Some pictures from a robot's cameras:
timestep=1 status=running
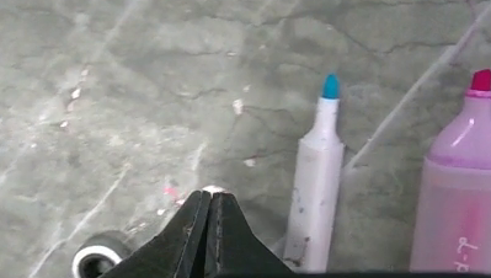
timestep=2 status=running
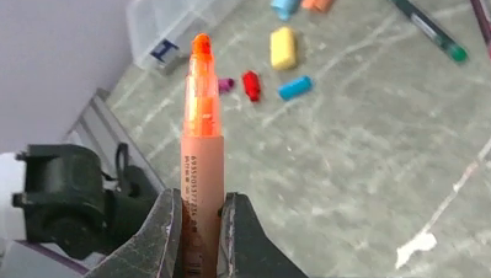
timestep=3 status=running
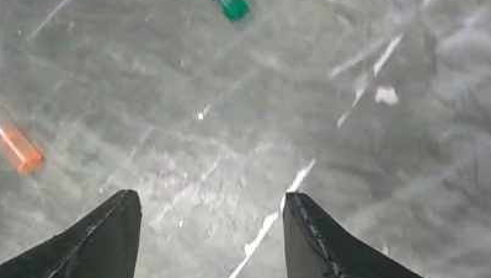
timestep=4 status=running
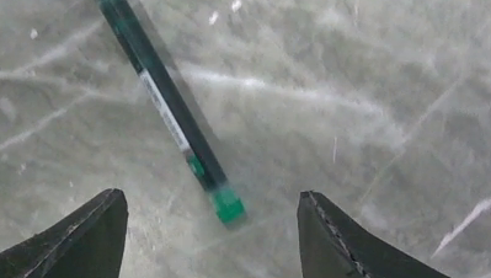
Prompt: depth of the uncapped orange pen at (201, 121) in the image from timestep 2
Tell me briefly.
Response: Estimated at 132 mm.

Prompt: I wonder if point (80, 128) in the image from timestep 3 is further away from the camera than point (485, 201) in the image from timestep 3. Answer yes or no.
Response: Yes.

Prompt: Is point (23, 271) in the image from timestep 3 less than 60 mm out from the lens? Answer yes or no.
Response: No.

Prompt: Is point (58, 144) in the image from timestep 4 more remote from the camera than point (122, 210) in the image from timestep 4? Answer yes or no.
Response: Yes.

